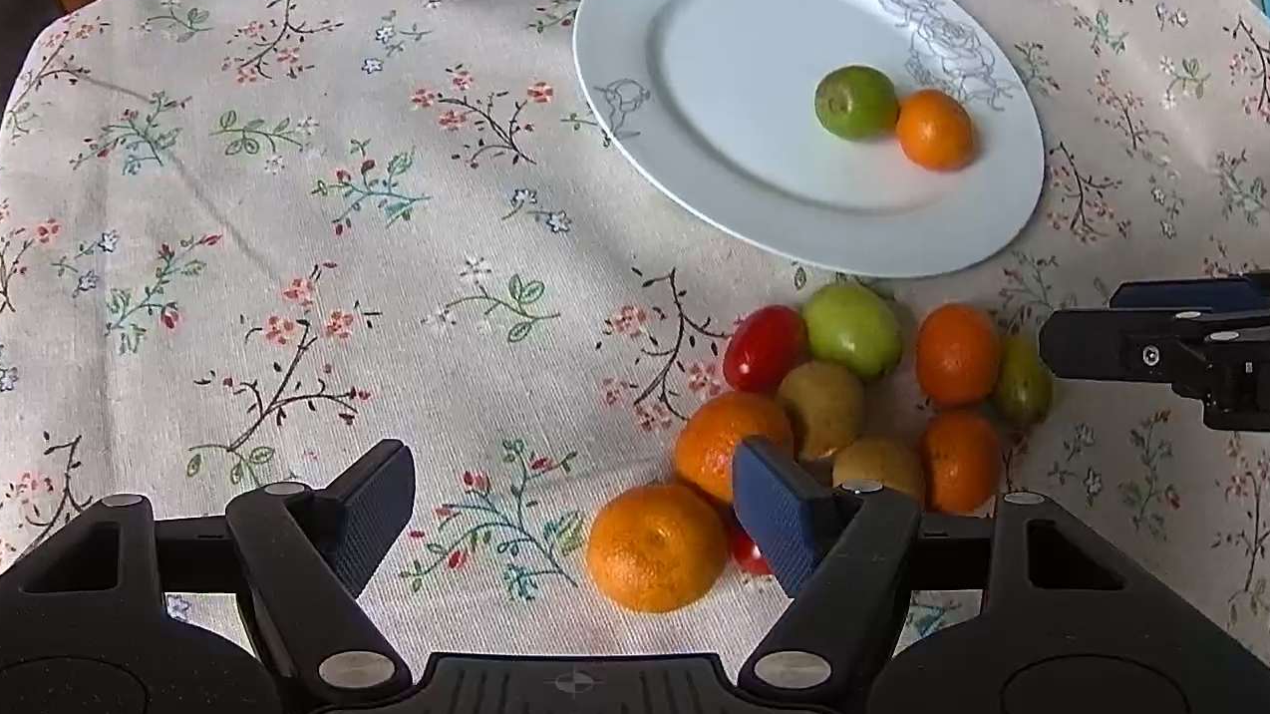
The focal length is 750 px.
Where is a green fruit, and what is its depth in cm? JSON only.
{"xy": [854, 330], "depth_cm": 20.8}
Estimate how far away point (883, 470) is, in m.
0.18
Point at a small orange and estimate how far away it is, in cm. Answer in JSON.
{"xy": [655, 545], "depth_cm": 16.8}
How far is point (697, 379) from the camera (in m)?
0.22
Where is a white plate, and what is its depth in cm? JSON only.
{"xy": [711, 37], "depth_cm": 30.1}
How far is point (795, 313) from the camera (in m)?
0.22
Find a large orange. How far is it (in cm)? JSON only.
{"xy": [960, 343], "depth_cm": 20.3}
